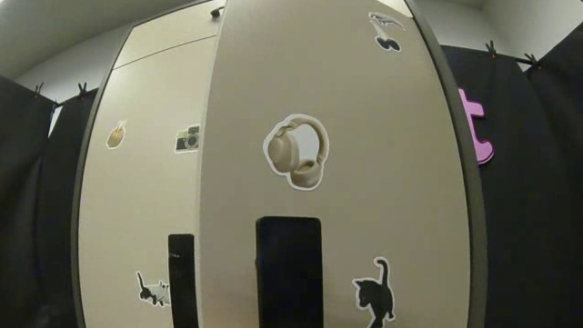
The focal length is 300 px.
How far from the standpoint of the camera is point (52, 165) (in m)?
0.967

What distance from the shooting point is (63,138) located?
3.345 feet

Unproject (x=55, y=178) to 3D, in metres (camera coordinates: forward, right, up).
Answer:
(0.927, -0.987, -0.002)

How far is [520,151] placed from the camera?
0.619m

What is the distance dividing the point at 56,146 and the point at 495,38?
227.7cm

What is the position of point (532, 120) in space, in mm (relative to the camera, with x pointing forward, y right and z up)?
(646, 714, 201)

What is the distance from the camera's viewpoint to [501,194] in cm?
58.1

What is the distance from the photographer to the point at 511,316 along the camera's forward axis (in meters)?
0.443

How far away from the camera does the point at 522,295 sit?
459mm

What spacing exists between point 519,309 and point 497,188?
0.347 metres

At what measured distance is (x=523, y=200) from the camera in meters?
0.563

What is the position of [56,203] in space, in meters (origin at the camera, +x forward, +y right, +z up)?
(0.861, -0.926, -0.112)

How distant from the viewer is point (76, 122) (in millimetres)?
1040

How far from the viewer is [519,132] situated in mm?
642
